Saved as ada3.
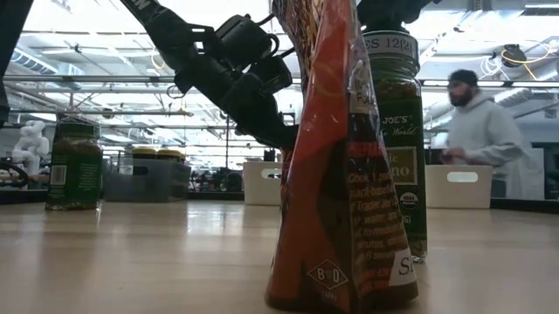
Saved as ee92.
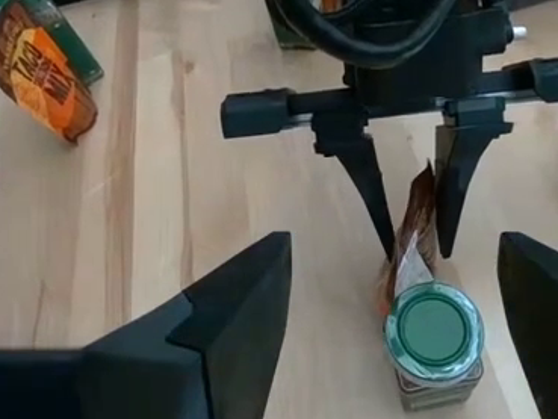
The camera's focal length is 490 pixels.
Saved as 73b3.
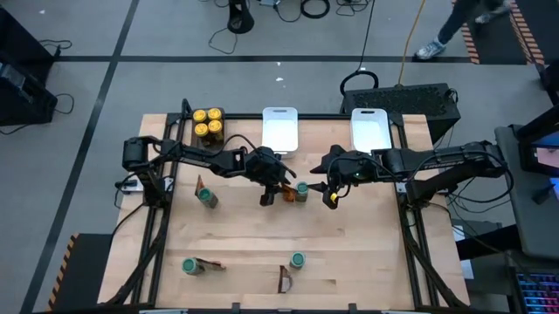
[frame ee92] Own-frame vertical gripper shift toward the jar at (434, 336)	Down
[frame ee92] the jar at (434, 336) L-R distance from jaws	Right 1.1 inches
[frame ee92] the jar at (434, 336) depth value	8.6 inches
